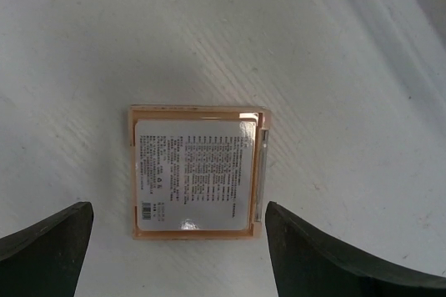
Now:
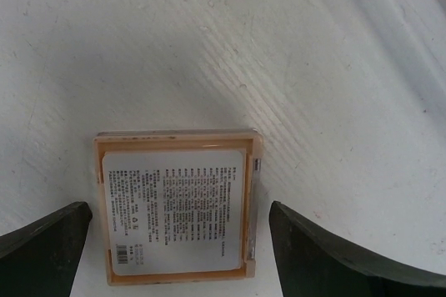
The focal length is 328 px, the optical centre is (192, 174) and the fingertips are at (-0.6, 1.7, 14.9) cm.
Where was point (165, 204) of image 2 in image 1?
[186, 167]
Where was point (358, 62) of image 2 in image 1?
[352, 53]
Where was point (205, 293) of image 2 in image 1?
[216, 251]
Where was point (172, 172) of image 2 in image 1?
[193, 138]
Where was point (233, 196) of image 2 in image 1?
[244, 162]
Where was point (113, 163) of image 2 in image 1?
[144, 128]
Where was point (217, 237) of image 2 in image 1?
[229, 199]
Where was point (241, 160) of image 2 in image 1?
[252, 131]
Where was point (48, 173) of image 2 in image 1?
[87, 139]
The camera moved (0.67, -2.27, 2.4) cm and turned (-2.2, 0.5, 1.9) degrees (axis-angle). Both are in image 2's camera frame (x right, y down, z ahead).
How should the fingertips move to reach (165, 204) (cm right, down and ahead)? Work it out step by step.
Match in image 1: (186, 167)
Lens distortion: small
Corrected for the turn = (186, 167) rotated by (2.2, -0.5, -1.9) degrees = (183, 155)
Parallax in y = 155 − 204 = -49 px
Pixels from centre = 155 − 174 = -19 px
Depth = (focal length × move down − pixels from centre × move ahead) ÷ parallax = (328 × (-2.27) − (-19) × 2.4) ÷ (-49) = (-744.56 − (-45.6)) ÷ (-49) = -698.96 ÷ (-49) = 14.3 cm
Right of the camera = (x − centre x) × depth ÷ focal length = (165 − 192) × 14.3 ÷ 328 = -1.2 cm
Down from the camera = (y − centre y) × depth ÷ focal length = (204 − 174) × 14.3 ÷ 328 = 1.3 cm
Offset = (right, down, depth) − fingertips = (-1.2, 1.3, 14.3) − (-0.6, 1.7, 14.9) = (-0.6, -0.4, -0.6) cm
Is that point where the fingertips would close? yes
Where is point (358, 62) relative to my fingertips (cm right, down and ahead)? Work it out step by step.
Match in image 1: (352, 53)
Lens distortion: small
Corrected for the turn = (352, 53) rotated by (2.2, -0.5, -1.9) degrees = (347, 34)
Parallax in y = 34 − 62 = -28 px
Pixels from centre = 34 − 174 = -140 px
Depth = (focal length × move down − pixels from centre × move ahead) ÷ parallax = (328 × (-2.27) − (-140) × 2.4) ÷ (-28) = (-744.56 − (-336)) ÷ (-28) = -408.56 ÷ (-28) = 14.6 cm
Right of the camera = (x − centre x) × depth ÷ focal length = (358 − 192) × 14.6 ÷ 328 = 7.4 cm
Down from the camera = (y − centre y) × depth ÷ focal length = (62 − 174) × 14.6 ÷ 328 = -5.0 cm
Offset = (right, down, depth) − fingertips = (7.4, -5.0, 14.6) − (-0.6, 1.7, 14.9) = (8.0, -6.7, -0.3) cm
Is that point where the fingertips would close? no
